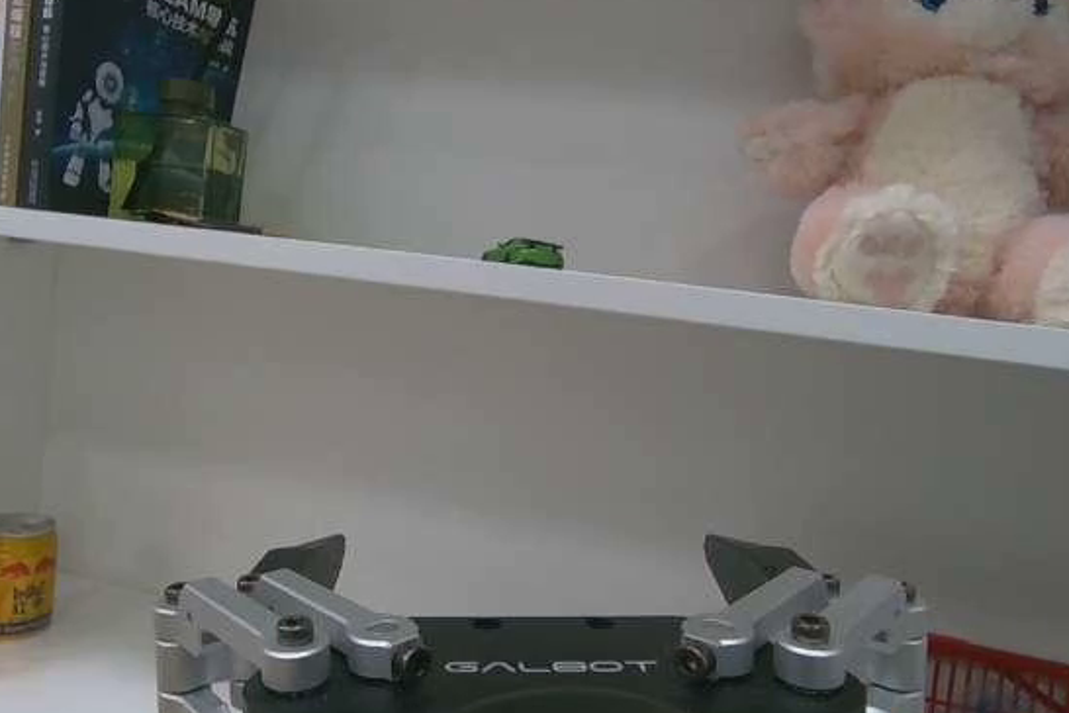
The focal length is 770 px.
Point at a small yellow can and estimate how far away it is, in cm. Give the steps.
Position in the image: (16, 559)
Endpoints: (15, 514), (15, 633)
Span in pixels = 633 - 514 = 119 px
Physical span ≈ 9.7 cm
Depth = focal length × physical span / span in pixels = 770 × 9.7 / 119 = 62.8 cm
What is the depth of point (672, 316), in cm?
39.0
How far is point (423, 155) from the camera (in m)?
0.665
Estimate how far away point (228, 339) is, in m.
0.721
